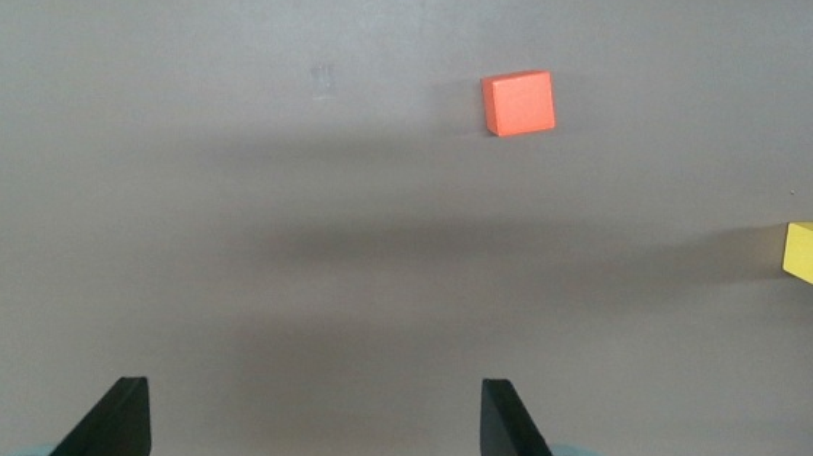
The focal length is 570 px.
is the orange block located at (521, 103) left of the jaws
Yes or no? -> No
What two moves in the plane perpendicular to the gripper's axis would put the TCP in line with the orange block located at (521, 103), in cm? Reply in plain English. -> Shift 15.4 centimetres right and 9.8 centimetres up.
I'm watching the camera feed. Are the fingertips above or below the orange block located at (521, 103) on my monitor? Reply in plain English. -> In the photo, the fingertips are below the orange block located at (521, 103).
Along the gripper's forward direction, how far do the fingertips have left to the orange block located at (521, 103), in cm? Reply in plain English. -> 32.6 centimetres forward.
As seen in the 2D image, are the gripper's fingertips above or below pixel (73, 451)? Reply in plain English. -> In the 2D image, the gripper's fingertips are above pixel (73, 451).
